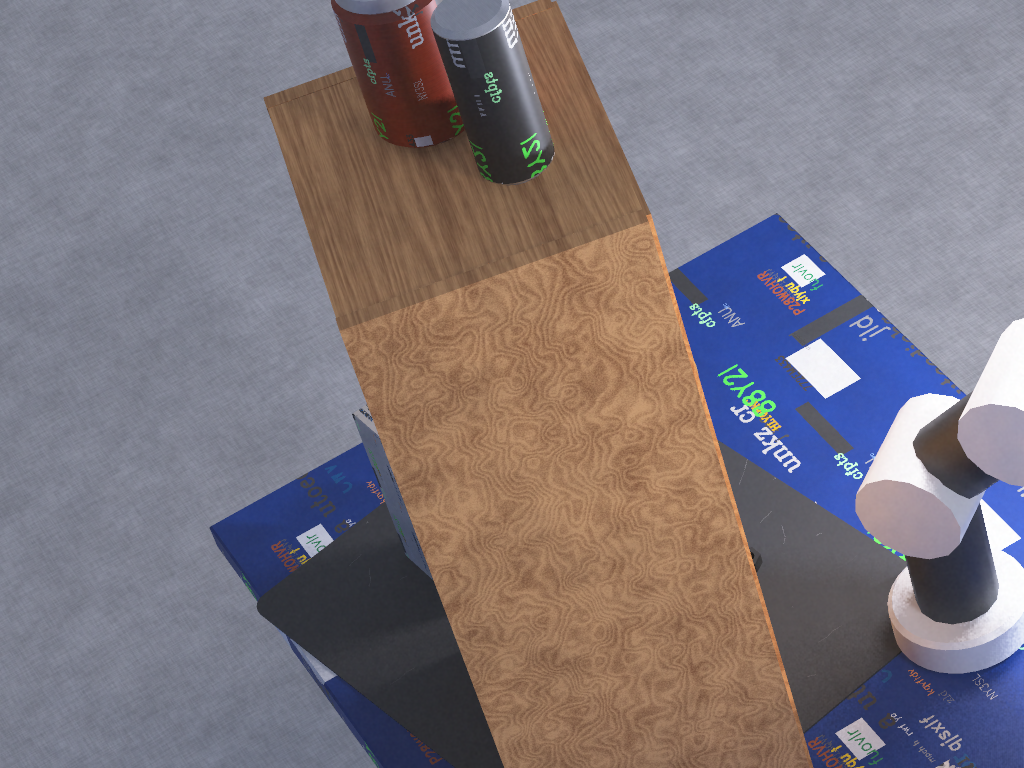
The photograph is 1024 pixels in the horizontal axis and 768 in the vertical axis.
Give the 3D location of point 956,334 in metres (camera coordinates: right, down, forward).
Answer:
(0.496, -0.055, 4.220)

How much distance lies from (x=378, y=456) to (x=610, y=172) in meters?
0.589

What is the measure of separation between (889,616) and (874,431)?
23.9 cm

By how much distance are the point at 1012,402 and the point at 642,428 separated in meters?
0.278

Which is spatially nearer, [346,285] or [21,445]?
[346,285]

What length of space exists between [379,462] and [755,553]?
0.311m

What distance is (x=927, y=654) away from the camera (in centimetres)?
289.7

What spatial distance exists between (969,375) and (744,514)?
3.717ft

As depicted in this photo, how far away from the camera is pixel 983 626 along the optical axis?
2.887 meters

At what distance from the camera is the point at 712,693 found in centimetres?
276.1

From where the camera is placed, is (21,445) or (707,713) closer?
(707,713)

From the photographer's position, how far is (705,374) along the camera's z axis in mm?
3220

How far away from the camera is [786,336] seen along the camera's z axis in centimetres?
322.9

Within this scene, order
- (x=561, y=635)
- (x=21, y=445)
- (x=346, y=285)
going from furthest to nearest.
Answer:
(x=21, y=445), (x=561, y=635), (x=346, y=285)

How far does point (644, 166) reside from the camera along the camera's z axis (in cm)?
456.4

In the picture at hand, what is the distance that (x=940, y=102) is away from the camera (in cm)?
451.4

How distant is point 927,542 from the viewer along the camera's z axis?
2815 millimetres

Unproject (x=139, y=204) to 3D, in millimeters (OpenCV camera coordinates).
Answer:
(-468, -225, 4752)

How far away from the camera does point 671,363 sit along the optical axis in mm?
2551

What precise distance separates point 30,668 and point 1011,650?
159.4 cm

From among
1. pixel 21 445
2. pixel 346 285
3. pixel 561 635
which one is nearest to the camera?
pixel 346 285

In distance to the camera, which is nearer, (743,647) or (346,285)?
(346,285)

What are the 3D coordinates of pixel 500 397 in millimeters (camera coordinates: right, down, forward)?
(-8, 9, 2534)
